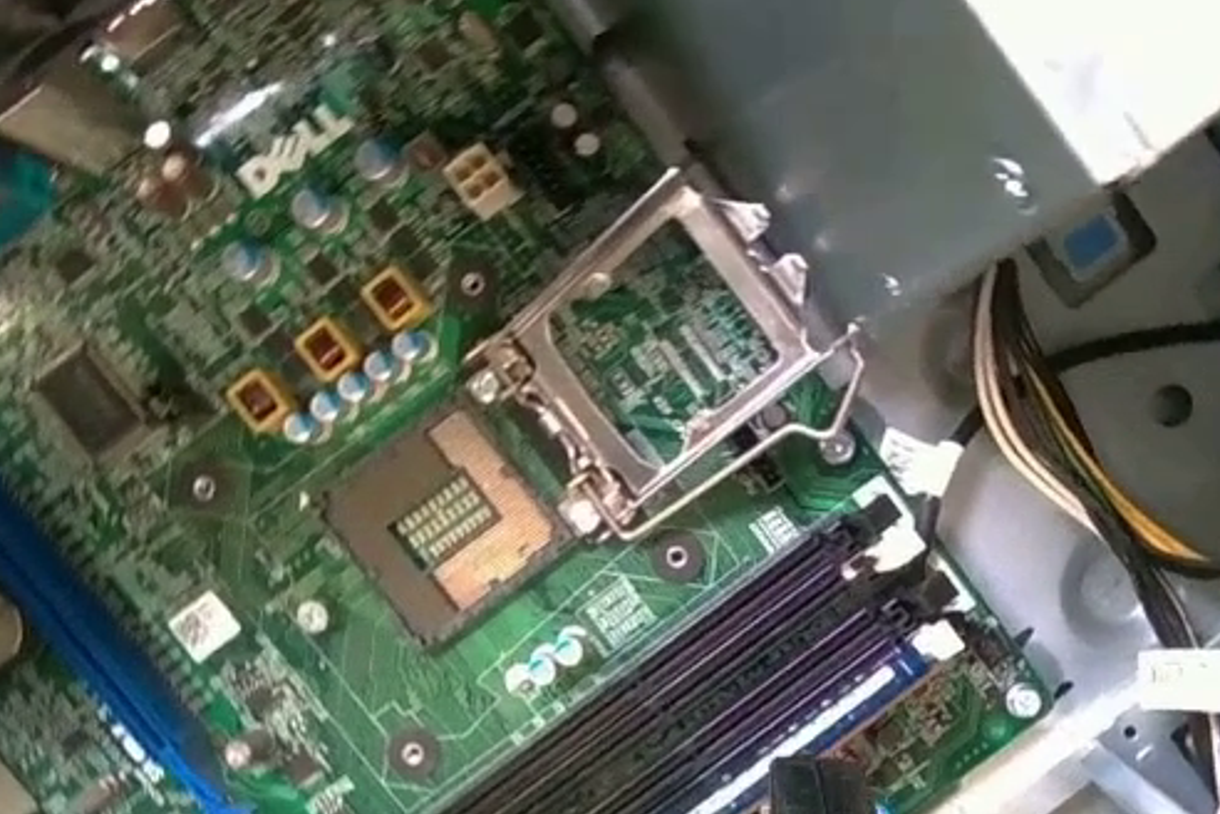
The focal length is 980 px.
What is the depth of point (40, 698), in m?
0.218
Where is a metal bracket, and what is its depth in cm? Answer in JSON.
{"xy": [524, 368], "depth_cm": 21.4}
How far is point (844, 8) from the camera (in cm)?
9.7
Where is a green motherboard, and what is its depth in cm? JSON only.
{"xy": [154, 351], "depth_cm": 21.4}
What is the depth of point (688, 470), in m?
0.218
